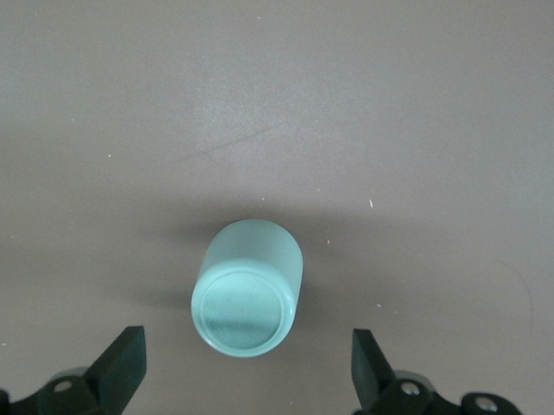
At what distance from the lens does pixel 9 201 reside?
0.262 m

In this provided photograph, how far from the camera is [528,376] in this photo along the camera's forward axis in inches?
10.82

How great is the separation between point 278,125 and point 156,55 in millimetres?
100

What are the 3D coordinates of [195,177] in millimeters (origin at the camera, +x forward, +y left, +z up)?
(259, 60, 22)

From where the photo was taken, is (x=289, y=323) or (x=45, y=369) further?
(x=45, y=369)

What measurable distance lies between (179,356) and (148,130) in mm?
177

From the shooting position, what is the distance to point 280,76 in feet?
0.818

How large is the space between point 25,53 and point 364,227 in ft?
0.906

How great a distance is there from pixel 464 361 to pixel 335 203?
0.164 metres

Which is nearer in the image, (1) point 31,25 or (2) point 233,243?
(2) point 233,243

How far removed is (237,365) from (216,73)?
0.223 meters

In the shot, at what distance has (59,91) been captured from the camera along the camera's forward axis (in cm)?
25.2

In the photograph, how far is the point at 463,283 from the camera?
0.874 feet

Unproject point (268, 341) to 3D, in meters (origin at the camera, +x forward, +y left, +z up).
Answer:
(0.188, 0.004, -0.072)

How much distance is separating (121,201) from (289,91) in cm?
14.8

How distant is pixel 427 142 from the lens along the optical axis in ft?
0.833

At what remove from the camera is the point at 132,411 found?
0.282m

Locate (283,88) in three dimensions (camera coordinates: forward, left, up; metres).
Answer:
(0.250, -0.005, 0.085)

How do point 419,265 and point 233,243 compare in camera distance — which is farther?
point 419,265

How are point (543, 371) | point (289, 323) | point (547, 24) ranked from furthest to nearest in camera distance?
1. point (543, 371)
2. point (547, 24)
3. point (289, 323)

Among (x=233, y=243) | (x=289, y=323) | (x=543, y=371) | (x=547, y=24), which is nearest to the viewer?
(x=289, y=323)

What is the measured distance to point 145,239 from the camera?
0.869 feet

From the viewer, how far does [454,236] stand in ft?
0.860
